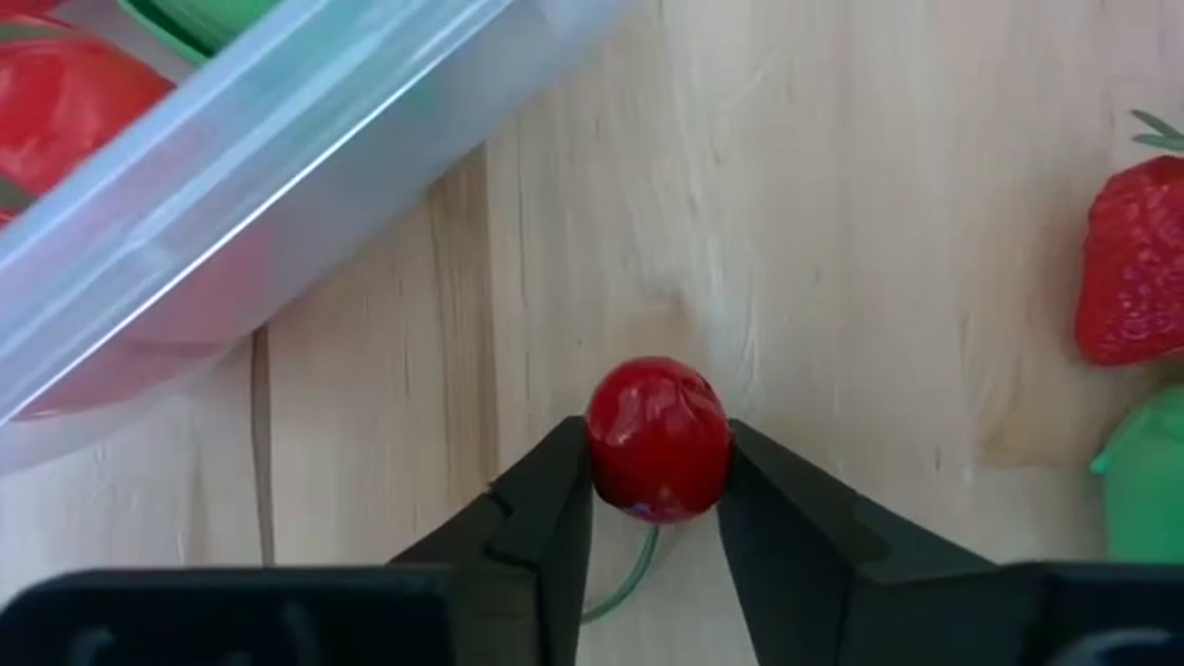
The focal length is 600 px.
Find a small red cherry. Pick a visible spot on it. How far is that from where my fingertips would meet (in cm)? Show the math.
Where the fingertips would meet: at (653, 446), depth: about 11.0 cm
Small red cherry: at (659, 435), depth: about 8.8 cm
Ahead = object depth - fingertip depth = 8.8 - 11.0 = -2.2 cm
Right of the fingertips: about -0.1 cm
Down from the fingertips: about -0.5 cm
Straight-line distance = sqrt(ahead^2 + right^2 + down^2) = sqrt((-2.2)^2 + (-0.1)^2 + (-0.5)^2) = 2.3 cm
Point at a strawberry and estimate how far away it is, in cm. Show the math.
Location: (1133, 285)
Edge pixels: (1129, 169), (1129, 361)
Apparent size = 361 - 169 = 192 px
True size: about 3.3 cm
Distance from the camera = focal length * true size / apparent size = 600 * 3.3 / 192 = 10.3 cm
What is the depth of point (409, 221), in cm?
11.0
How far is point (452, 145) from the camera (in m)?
0.111
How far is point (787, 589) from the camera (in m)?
0.072
